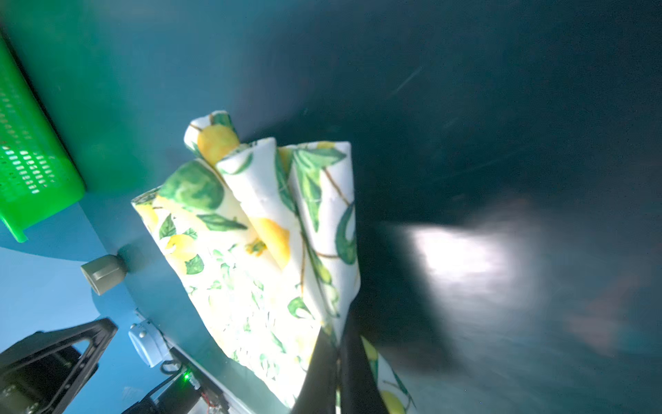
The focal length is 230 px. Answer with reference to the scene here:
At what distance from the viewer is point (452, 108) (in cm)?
8.1

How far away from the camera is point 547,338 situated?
3.63 inches

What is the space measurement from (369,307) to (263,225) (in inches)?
3.72

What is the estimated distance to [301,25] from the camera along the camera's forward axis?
0.10m

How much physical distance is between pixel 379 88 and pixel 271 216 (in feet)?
0.20

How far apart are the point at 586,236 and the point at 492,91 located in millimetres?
53

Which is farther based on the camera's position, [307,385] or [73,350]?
[73,350]

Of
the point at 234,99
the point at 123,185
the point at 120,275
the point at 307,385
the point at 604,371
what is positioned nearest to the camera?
the point at 307,385

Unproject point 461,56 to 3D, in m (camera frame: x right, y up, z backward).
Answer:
(0.041, 0.041, -0.075)

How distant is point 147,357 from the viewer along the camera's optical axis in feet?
1.78

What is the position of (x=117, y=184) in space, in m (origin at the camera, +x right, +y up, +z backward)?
(-0.292, 0.010, -0.314)

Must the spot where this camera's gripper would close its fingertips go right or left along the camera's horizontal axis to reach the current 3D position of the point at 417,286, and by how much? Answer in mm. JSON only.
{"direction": "right", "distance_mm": 44}

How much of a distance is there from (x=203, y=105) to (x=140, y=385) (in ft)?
3.00

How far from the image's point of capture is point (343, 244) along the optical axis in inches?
3.05

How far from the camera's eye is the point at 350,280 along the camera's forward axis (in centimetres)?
8.1

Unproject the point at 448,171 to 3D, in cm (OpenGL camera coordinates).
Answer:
(4.4, 0.7, -8.9)

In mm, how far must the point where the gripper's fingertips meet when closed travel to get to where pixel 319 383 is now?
33

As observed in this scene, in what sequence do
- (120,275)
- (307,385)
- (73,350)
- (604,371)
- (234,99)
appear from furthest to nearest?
(120,275), (73,350), (234,99), (604,371), (307,385)

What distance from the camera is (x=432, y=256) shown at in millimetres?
105

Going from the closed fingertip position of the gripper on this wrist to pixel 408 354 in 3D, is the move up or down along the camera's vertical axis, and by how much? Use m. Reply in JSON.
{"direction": "down", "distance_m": 0.039}

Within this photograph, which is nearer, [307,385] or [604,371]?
[307,385]

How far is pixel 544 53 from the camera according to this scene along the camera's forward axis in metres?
0.07

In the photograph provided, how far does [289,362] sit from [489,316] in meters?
0.10

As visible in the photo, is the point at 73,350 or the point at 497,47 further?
the point at 73,350

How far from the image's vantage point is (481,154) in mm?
81

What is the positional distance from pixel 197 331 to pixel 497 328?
423mm

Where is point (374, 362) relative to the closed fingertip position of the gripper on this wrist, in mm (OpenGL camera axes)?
(19, -17, -3)
